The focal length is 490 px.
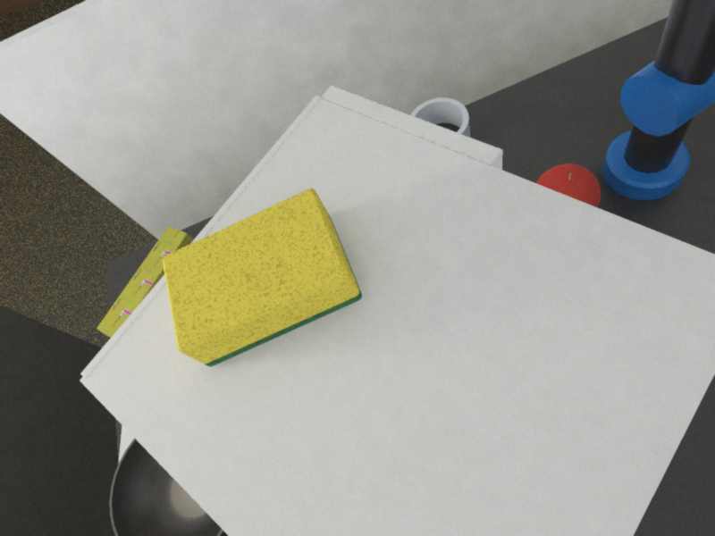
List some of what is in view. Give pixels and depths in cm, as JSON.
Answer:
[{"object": "sponge", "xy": [257, 280], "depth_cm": 28.8}]

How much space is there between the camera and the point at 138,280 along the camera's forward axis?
0.772 meters

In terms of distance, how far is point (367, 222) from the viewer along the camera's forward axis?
32.8 centimetres

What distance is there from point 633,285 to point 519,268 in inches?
2.32

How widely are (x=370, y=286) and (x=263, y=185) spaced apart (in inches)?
4.77

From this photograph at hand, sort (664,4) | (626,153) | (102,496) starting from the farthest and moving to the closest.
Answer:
(664,4)
(102,496)
(626,153)

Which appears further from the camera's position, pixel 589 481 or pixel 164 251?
pixel 164 251

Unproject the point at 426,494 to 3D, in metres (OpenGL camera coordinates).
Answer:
(0.035, -0.114, -0.249)

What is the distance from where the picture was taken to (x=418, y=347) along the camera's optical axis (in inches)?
11.11

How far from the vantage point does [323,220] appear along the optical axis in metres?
0.295

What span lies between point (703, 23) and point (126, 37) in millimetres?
724

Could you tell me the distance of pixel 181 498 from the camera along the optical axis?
2.095 feet

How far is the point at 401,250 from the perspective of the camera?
31.2 centimetres

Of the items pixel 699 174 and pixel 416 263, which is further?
pixel 699 174

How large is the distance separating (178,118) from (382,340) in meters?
0.738

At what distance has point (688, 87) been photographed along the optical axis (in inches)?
19.95

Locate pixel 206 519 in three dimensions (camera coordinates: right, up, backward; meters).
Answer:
(-0.189, -0.314, -0.618)

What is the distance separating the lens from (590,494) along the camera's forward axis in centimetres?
23.1
